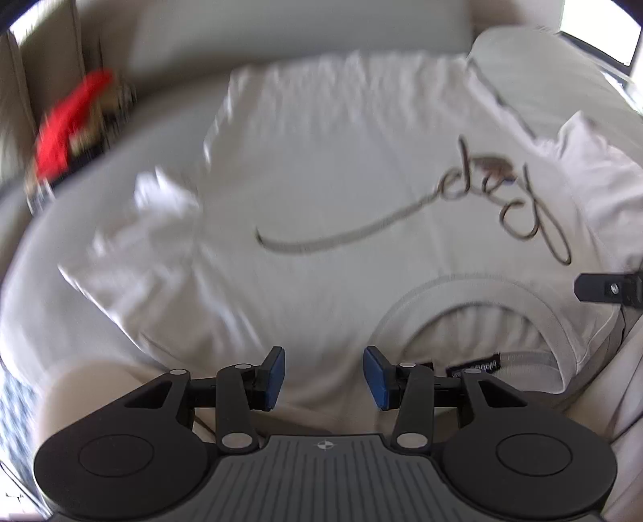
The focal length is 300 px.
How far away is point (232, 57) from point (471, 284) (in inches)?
24.18

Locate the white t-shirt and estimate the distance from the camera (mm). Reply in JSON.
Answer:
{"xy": [321, 192], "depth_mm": 244}

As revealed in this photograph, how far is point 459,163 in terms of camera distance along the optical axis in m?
0.26

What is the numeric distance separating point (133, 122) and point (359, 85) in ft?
1.39

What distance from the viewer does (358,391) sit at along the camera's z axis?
15.9cm

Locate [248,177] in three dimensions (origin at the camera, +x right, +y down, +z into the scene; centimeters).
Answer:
(-7.7, -9.9, 26.5)

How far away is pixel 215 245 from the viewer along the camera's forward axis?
0.21 meters

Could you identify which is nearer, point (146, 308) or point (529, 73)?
point (146, 308)

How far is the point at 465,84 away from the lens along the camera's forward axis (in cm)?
37.1

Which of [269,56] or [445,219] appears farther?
[269,56]

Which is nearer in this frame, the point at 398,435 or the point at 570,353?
the point at 398,435

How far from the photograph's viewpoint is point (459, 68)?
40.3 cm

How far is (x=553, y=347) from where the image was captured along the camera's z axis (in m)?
0.15

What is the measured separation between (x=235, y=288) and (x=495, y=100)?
0.46 m

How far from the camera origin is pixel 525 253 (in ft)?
0.63

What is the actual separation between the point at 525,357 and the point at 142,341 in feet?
0.83

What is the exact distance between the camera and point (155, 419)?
0.200ft

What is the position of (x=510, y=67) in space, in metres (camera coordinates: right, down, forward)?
(0.326, -0.382, 0.353)
